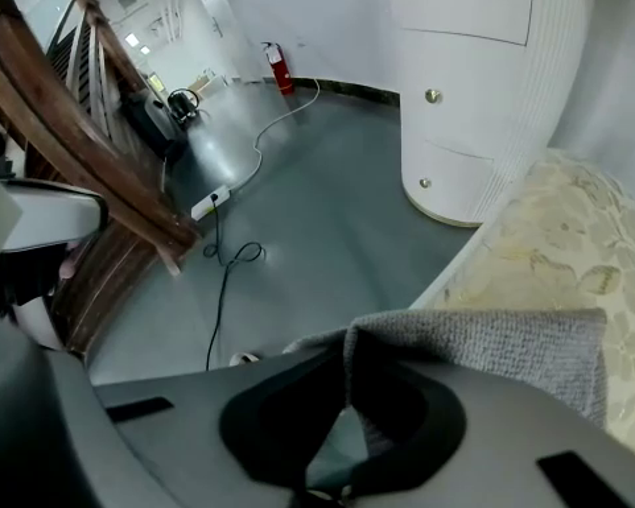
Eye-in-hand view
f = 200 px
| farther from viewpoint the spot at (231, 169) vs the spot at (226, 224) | the spot at (231, 169) |
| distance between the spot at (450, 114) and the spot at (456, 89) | 51 mm |
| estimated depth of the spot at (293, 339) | 545 mm |
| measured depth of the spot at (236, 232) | 826 mm |
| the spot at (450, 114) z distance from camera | 272 mm |
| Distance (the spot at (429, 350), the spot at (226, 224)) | 938 mm |
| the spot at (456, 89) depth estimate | 228 mm |
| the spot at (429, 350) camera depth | 79 mm |
